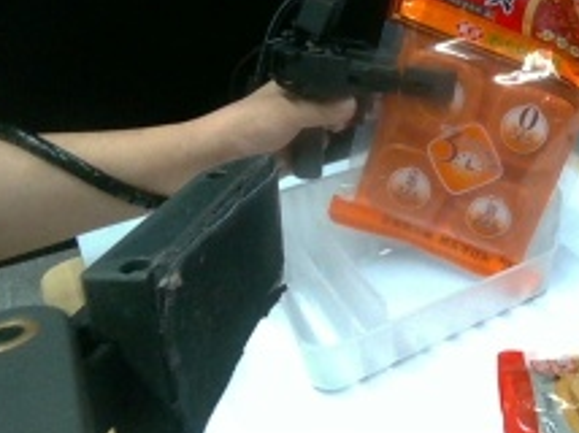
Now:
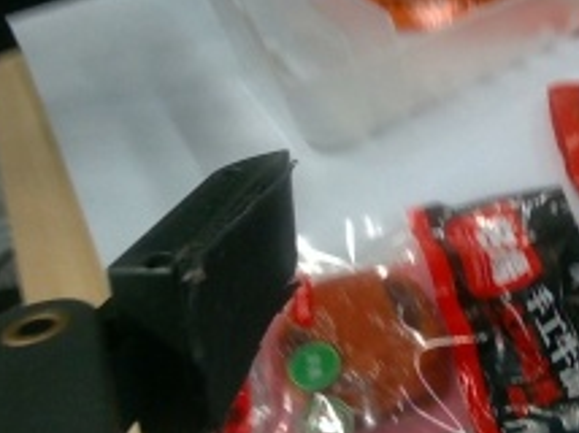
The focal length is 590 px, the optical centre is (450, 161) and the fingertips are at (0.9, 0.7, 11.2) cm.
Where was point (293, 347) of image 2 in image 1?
out of view
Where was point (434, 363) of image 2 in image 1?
out of view
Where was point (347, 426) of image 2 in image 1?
out of view
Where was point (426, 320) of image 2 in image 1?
out of view
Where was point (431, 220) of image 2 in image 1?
out of view
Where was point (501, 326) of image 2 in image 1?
out of view
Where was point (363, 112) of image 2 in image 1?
[358, 366]
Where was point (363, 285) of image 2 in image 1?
out of view
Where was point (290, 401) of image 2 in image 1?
out of view
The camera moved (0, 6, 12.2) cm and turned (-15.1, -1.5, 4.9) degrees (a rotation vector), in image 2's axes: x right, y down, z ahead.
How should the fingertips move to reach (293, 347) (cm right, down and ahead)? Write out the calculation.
Match in image 1: out of view, so can't triangulate
Depth by eye ≈ 20.6 cm
Right of the camera = (x − centre x) × depth / focal length = (293 − 450) × 20.6 / 590 = -5.5 cm
Down from the camera = (y − centre y) × depth / focal length = (347 − 161) × 20.6 / 590 = 6.5 cm
From the fingertips = (right, down, depth) − fingertips = (-5.5, 6.5, 20.6) − (0.9, 0.7, 11.2) = (-6.4, 5.8, 9.4) cm
Is that point where the fingertips would close? no
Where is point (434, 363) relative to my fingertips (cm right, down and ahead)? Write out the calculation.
Match in image 1: out of view, so can't triangulate
Depth by eye ≈ 20.3 cm
Right of the camera = (x − centre x) × depth / focal length = (434 − 450) × 20.3 / 590 = -0.6 cm
Down from the camera = (y − centre y) × depth / focal length = (363 − 161) × 20.3 / 590 = 7.0 cm
From the fingertips = (right, down, depth) − fingertips = (-0.6, 7.0, 20.3) − (0.9, 0.7, 11.2) = (-1.5, 6.3, 9.1) cm
Is that point where the fingertips would close? no
